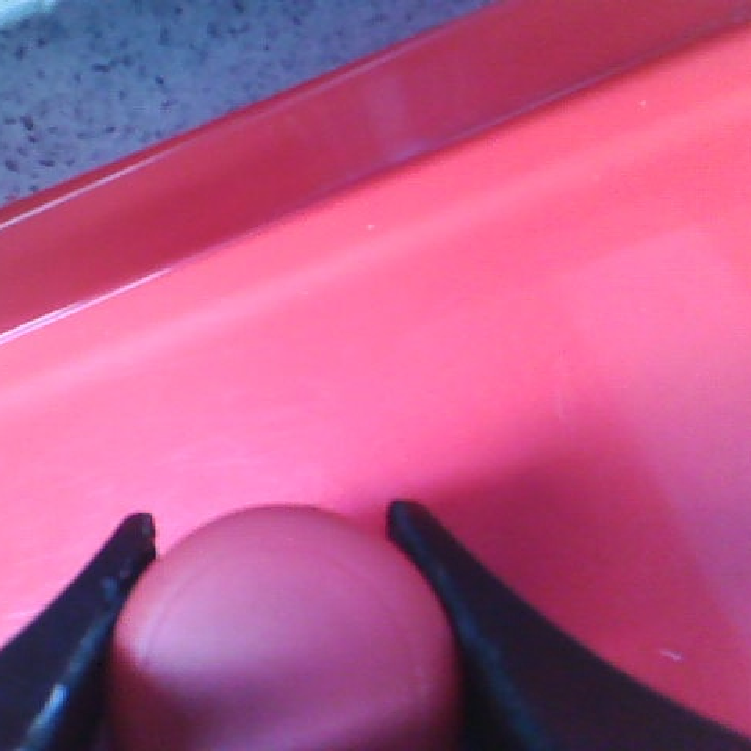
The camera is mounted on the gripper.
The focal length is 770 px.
Gripper-to-red tray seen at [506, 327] alignment offset, please. [millimetres] Return JSON. Positive means right and down. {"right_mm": 52, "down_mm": -15}
Give the along-axis distance from the fingertip plane to the red tray. [millimetres] Return JSON. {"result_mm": 71}
